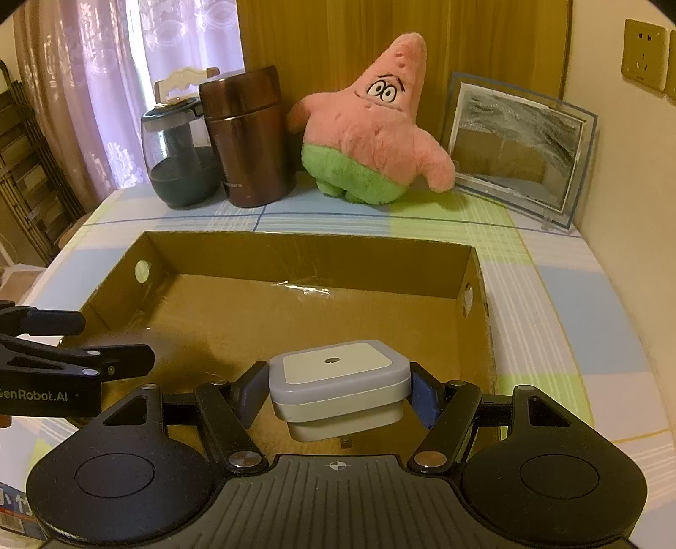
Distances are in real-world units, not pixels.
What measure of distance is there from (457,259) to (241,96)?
12.37 inches

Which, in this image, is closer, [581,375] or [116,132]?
[581,375]

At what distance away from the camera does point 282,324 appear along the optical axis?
278 mm

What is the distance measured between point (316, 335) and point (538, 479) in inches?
9.10

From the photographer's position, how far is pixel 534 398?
3.01 inches

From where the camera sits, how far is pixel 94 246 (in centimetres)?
39.1

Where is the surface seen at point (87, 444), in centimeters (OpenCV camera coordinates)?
(-5.7, 3.4, 4.9)

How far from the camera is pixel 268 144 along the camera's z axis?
379mm

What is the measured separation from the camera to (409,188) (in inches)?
16.49

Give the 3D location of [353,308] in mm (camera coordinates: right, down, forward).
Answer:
(14, 14, 286)

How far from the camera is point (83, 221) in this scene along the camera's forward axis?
146.5 cm

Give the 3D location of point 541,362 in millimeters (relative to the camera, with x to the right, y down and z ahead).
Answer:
(179, 61, 232)

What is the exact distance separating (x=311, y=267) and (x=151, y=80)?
141.8cm

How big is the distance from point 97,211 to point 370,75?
0.54 m

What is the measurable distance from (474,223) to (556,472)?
14.65 inches

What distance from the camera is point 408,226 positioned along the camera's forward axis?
1.219 feet

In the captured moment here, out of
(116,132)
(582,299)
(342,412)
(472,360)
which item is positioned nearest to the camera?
(342,412)

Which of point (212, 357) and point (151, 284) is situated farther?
point (151, 284)

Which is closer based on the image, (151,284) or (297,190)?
(151,284)

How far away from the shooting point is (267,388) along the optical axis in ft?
0.39

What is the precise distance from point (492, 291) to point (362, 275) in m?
0.13

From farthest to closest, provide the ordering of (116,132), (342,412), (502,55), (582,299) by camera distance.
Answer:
(116,132) → (502,55) → (582,299) → (342,412)

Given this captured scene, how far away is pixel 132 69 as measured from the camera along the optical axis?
3.047ft
